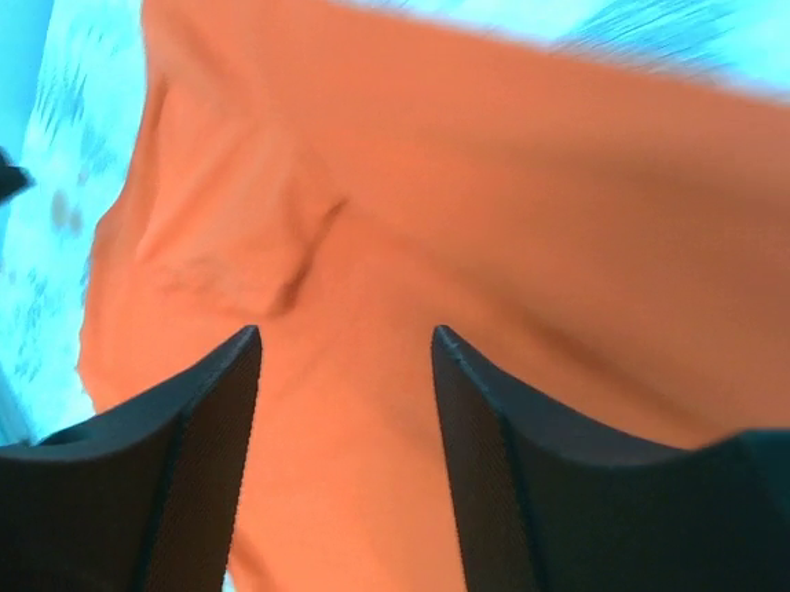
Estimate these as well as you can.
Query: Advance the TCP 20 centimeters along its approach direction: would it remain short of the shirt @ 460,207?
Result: No.
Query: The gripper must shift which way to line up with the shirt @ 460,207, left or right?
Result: Right!
